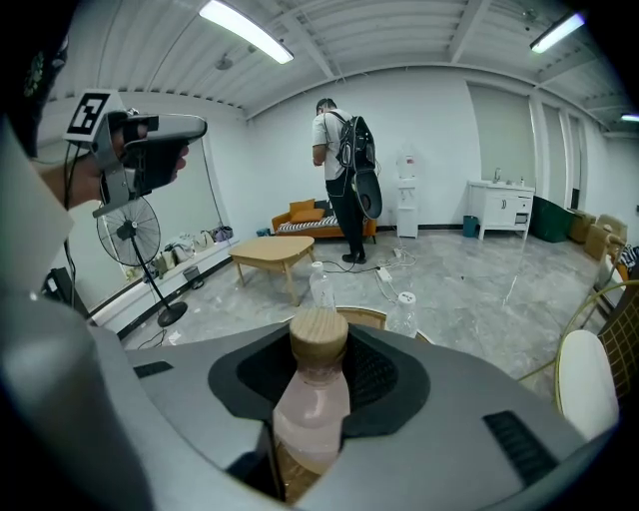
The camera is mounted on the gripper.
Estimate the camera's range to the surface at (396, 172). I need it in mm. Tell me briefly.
The surface at (396, 172) lies at roughly 1952 mm from the camera.
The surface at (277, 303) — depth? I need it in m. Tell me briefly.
From the lens, the surface at (277, 303) is about 1.324 m away.
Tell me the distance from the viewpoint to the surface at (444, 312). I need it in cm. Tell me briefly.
In this image, the depth of the surface at (444, 312) is roughly 84.9 cm.
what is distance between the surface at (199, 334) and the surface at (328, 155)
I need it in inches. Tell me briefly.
The surface at (328, 155) lies at a distance from the surface at (199, 334) of about 77.8 in.
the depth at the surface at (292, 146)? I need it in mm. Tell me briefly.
The z-distance from the camera to the surface at (292, 146) is 2461 mm.
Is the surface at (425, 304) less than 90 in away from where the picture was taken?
Yes
